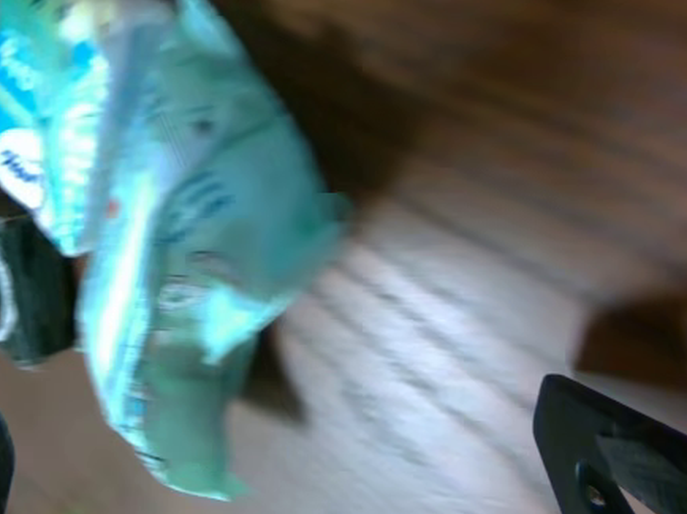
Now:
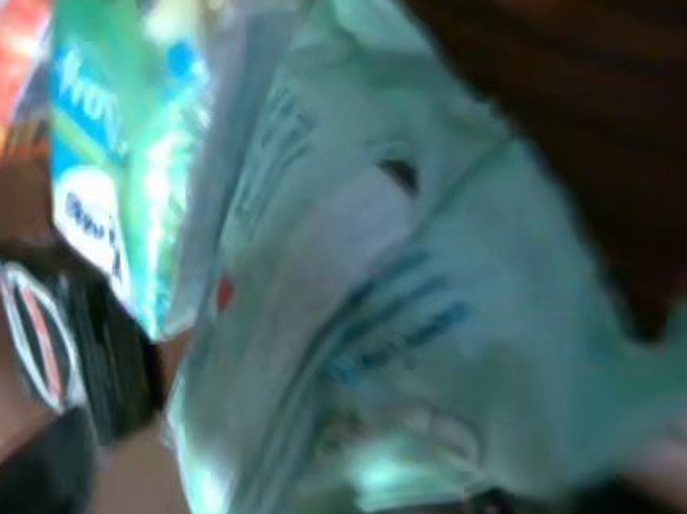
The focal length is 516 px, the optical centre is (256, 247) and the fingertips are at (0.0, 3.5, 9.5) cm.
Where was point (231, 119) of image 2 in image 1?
[121, 95]
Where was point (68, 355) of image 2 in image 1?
[2, 285]
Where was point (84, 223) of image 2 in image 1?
[17, 173]
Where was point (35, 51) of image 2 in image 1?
out of view
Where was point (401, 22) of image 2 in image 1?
[226, 38]
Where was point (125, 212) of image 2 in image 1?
[48, 160]
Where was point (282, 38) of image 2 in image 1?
[154, 43]
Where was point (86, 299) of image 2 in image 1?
[17, 239]
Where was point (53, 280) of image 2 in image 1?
out of view
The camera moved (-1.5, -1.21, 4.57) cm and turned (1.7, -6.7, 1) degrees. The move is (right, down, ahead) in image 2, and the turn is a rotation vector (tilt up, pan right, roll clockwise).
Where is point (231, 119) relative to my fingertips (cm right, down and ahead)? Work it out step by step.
Match in image 1: (121, 95)
Lens distortion: small
With the camera's turn undone = (121, 95) rotated by (-1.7, 6.7, -1) degrees = (182, 117)
Parallax in x = 182 - 231 = -49 px
Pixels from centre = 182 - 256 = -74 px
Depth = (focal length * move right - pixels from centre * move ahead) / parallax = (516 * (-1.5) - (-74) * 4.57) / (-49) = (-774 - (-338.18)) / (-49) = -435.82 / (-49) = 8.9 cm
Right of the camera = (x - centre x) * depth / focal length = (231 - 256) * 8.9 / 516 = -0.4 cm
Down from the camera = (y - centre y) * depth / focal length = (119 - 247) * 8.9 / 516 = -2.2 cm
Offset = (right, down, depth) - fingertips = (-0.4, -2.2, 8.9) - (0.0, 3.5, 9.5) = (-0.4, -5.7, -0.6) cm
Would the fingertips close on that exact spot? no
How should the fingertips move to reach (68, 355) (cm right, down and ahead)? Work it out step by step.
Match in image 1: (2, 285)
Lens distortion: small
With the camera's turn undone = (2, 285) rotated by (-1.7, 6.7, -1) degrees = (73, 302)
Parallax in y = 302 - 355 = -53 px
Pixels from centre = 302 - 247 = 55 px
Depth = (focal length * move down - pixels from centre * move ahead) / parallax = (516 * (-1.21) - 55 * 4.57) / (-53) = (-624.36 - 251.35) / (-53) = -875.71 / (-53) = 16.5 cm
Right of the camera = (x - centre x) * depth / focal length = (68 - 256) * 16.5 / 516 = -6.0 cm
Down from the camera = (y - centre y) * depth / focal length = (355 - 247) * 16.5 / 516 = 3.5 cm
Offset = (right, down, depth) - fingertips = (-6.0, 3.5, 16.5) - (0.0, 3.5, 9.5) = (-6.0, 0.0, 7.0) cm
Would the fingertips close on that exact spot? no
